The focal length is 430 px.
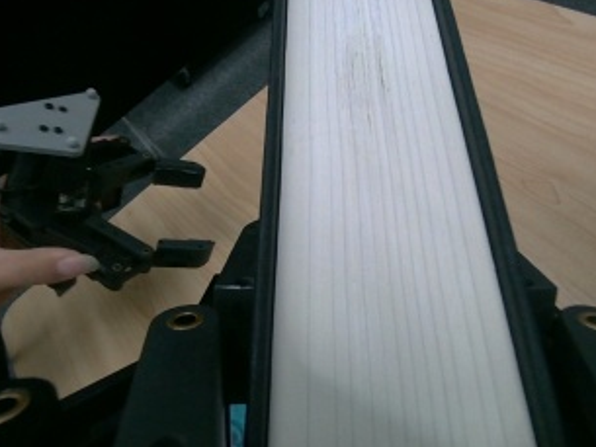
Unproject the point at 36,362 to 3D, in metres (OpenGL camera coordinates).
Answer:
(-0.232, -0.123, -0.392)

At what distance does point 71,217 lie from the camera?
28.2cm

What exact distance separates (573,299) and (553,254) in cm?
3.3

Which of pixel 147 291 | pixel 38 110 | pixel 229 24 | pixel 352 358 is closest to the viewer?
pixel 352 358

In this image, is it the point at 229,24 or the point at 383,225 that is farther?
the point at 229,24

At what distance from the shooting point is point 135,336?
1.210 feet

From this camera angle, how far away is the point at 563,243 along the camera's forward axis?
28.1 centimetres

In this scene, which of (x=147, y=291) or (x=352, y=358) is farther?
(x=147, y=291)

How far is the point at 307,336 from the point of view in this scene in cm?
6.9

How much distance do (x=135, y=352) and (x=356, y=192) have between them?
1.099 feet

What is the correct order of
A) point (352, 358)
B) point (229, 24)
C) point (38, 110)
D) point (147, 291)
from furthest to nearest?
point (229, 24)
point (147, 291)
point (38, 110)
point (352, 358)

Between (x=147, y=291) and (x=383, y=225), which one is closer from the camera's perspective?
(x=383, y=225)

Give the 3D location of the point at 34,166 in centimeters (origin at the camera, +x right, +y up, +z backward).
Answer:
(-15.7, 3.4, -26.3)

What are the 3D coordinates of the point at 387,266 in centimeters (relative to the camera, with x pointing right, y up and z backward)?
(1.6, -0.7, -7.3)

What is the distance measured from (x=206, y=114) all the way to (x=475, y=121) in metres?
1.500

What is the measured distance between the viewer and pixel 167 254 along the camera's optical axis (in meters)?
0.295

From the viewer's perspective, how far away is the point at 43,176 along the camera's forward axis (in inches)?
10.74

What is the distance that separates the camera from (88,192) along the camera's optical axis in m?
0.301

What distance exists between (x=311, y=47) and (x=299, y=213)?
4.3 centimetres

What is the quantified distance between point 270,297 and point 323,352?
0.013m

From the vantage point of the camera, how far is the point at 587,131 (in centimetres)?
31.5

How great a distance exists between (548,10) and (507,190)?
8.32 inches

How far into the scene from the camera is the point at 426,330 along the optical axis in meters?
0.067
